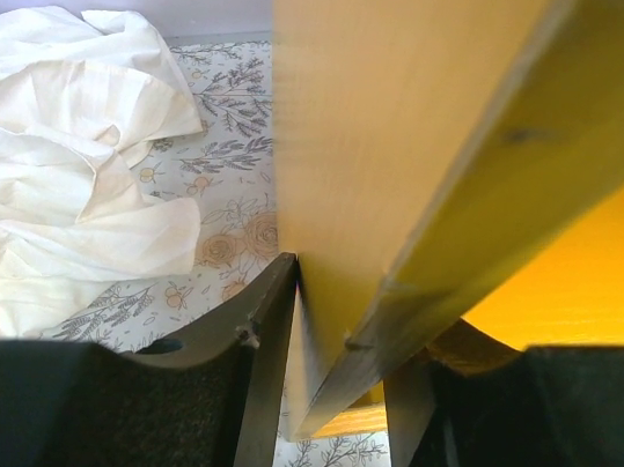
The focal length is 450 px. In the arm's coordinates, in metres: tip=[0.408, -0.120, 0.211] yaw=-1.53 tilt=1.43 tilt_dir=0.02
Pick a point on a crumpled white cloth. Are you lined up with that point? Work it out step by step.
Crumpled white cloth: pixel (74, 156)
Where the gripper would land if lowered straight down: (291, 382)
Offset right in the picture: about -0.161 m
Offset up in the picture: about 0.130 m
Picture right, in the arm's axes = (cos(yaw), sin(yaw)) = (cos(-1.53), sin(-1.53)) = (0.041, -0.999)
Picture up, in the arm's axes = (-sin(yaw), cos(yaw)) = (0.999, 0.041)
Move = offset right * picture right + offset up * picture up = -0.161 * (0.041, -0.999) + 0.130 * (0.999, 0.041) = (0.123, 0.166) m
Target = tip + move = (0.408, -0.120) + (0.123, 0.166) = (0.531, 0.046) m
Distance to move = sqrt(0.123^2 + 0.166^2) = 0.207 m
Lined up (within 0.02 m)? 0.207 >= 0.02, so no
